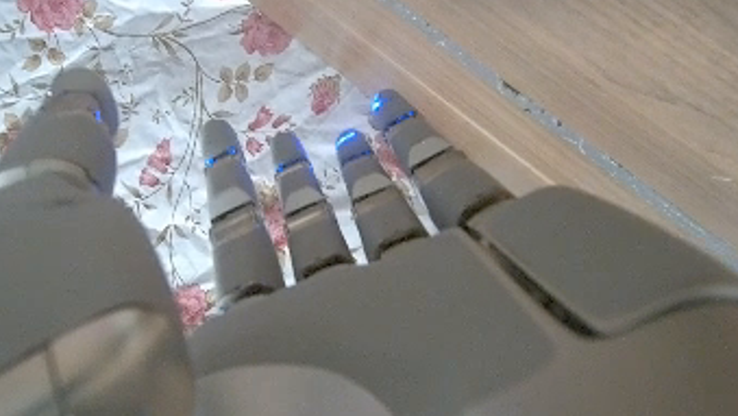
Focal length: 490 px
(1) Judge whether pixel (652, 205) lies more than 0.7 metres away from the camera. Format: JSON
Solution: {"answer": false}
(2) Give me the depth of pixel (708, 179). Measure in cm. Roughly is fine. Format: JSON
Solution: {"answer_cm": 24}
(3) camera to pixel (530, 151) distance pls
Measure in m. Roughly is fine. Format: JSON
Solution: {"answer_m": 0.36}
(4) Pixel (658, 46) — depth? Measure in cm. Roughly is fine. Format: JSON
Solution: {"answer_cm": 18}
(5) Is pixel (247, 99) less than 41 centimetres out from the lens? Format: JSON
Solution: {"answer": false}
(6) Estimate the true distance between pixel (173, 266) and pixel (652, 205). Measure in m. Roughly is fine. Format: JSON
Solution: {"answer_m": 0.44}
